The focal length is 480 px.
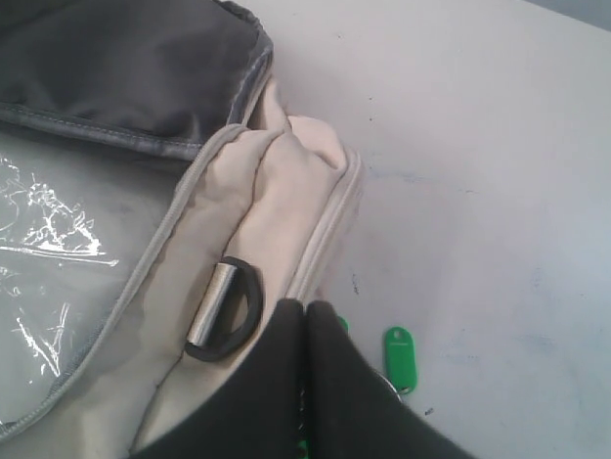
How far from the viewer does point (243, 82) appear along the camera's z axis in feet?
1.036

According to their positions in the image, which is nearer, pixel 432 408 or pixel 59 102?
pixel 59 102

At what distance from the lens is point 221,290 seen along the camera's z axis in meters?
0.220

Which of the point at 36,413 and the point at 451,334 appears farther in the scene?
the point at 451,334

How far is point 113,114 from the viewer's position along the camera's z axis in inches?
11.42

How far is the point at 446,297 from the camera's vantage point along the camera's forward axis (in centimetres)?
39.1

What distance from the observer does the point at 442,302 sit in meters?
0.389

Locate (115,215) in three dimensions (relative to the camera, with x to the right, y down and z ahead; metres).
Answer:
(-0.125, -0.009, 0.319)

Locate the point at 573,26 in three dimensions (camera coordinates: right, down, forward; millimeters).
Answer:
(280, -212, 500)

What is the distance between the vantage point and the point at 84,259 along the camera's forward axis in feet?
1.006

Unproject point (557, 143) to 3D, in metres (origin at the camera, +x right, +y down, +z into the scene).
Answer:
(0.235, -0.080, 0.450)

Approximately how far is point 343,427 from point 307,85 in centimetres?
41.0

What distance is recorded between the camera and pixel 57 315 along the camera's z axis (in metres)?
0.292

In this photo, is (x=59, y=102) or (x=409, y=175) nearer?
(x=59, y=102)

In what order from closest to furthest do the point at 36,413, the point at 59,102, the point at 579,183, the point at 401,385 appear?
the point at 36,413 → the point at 59,102 → the point at 401,385 → the point at 579,183

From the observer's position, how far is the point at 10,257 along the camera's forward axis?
296mm

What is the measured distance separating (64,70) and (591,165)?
1.448ft

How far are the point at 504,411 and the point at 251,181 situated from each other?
0.266 metres

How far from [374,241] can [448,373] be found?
4.51 inches

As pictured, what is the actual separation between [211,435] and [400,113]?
416 mm

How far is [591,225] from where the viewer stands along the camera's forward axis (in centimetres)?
42.5

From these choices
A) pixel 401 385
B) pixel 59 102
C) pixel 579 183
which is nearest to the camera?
pixel 59 102

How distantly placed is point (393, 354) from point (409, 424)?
308 millimetres
